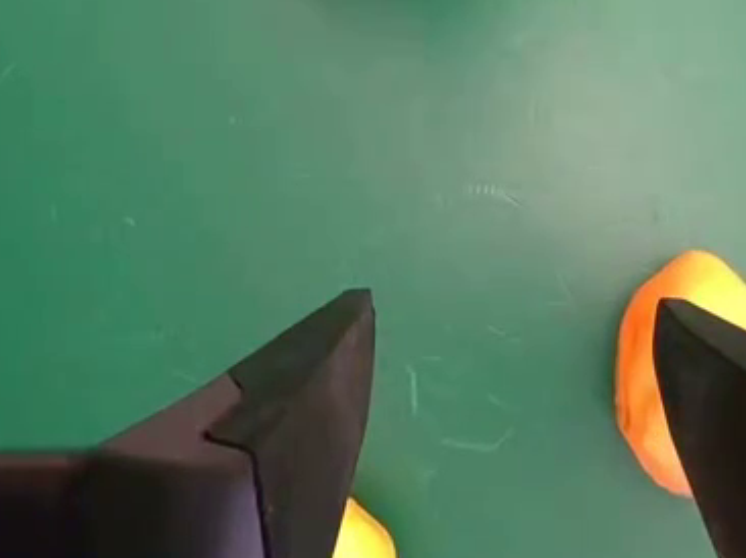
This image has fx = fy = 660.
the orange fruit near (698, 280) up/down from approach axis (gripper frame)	39 millimetres down
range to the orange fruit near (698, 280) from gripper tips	118 millimetres
